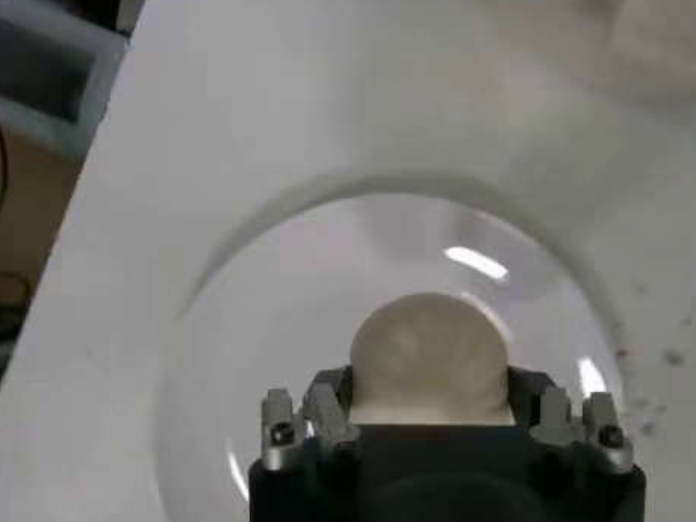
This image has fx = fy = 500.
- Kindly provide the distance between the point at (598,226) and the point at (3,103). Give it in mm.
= 936
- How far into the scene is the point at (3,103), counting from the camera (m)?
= 0.871
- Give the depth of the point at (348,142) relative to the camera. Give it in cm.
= 34.8
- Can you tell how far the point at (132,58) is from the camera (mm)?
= 357
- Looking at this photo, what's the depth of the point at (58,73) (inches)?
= 33.8
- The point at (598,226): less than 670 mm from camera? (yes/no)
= yes
